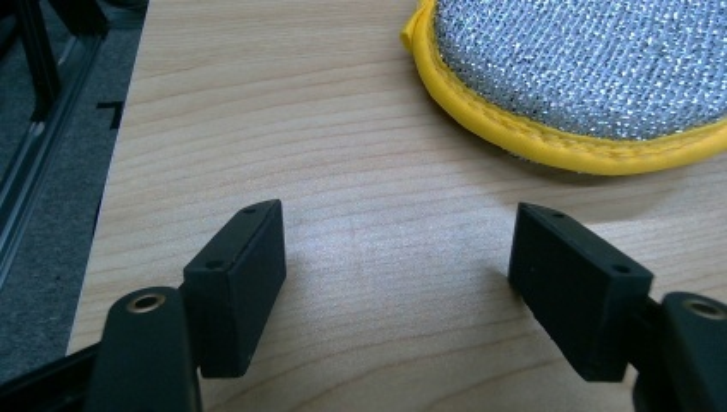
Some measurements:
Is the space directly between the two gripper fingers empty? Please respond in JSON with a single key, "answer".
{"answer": "yes"}
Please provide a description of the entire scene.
Two black gripper fingers extend into view from the lower left and lower right above a light wood-grain surface. A silvery, sparkling pad with a yellow border lies at the upper right, partly outside the frame. At the left, beyond the edge of the surface, a grey floor and dark frame-like parts are visible.
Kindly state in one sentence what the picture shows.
The picture shows an open black gripper over a light wood-grain surface on which a silvery pad with a yellow border rests.
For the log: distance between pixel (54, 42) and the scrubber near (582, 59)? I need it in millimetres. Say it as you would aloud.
one thousand five hundred fifty-three millimetres
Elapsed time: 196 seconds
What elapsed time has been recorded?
196 seconds
